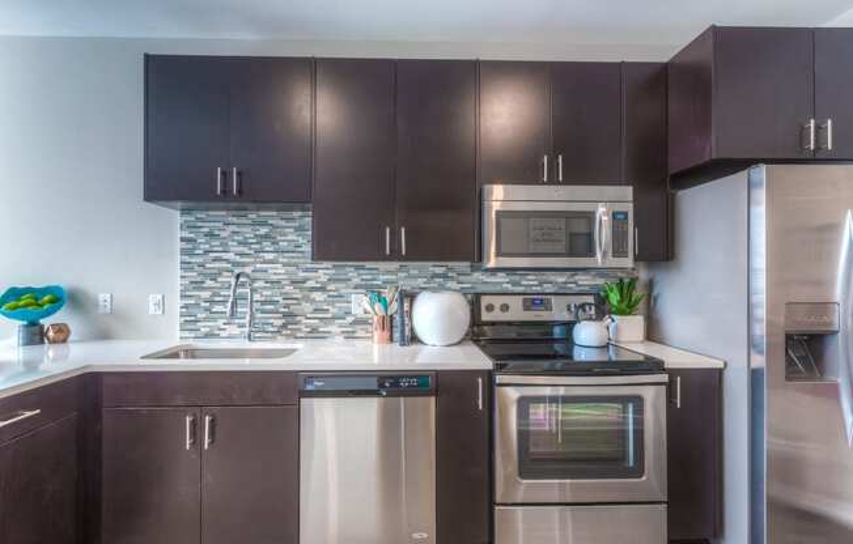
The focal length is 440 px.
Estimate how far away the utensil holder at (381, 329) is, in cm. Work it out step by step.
Edges: (381, 314), (381, 344)
Real size ~ 14.6 cm
Apparent size = 344 - 314 = 30 px
Depth = focal length * real size / apparent size = 440 * 14.6 / 30 = 214.1 cm
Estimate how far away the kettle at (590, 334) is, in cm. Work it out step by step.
Edges: (572, 332), (609, 332)
Real size ~ 17.9 cm
Apparent size = 609 - 572 = 37 px
Depth = focal length * real size / apparent size = 440 * 17.9 / 37 = 212.9 cm
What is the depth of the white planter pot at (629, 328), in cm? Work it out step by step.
Edges: (609, 328), (645, 328)
Real size ~ 17.9 cm
Apparent size = 645 - 609 = 36 px
Depth = focal length * real size / apparent size = 440 * 17.9 / 36 = 218.8 cm
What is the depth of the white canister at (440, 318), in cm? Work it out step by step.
Edges: (411, 318), (470, 318)
Real size ~ 28.4 cm
Apparent size = 470 - 411 = 59 px
Depth = focal length * real size / apparent size = 440 * 28.4 / 59 = 211.8 cm
